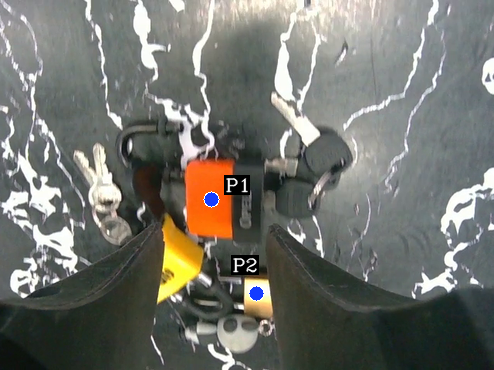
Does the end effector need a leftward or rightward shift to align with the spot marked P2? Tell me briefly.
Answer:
Right, I think.
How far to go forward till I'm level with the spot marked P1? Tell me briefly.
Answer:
Roughly 2.6 cm.
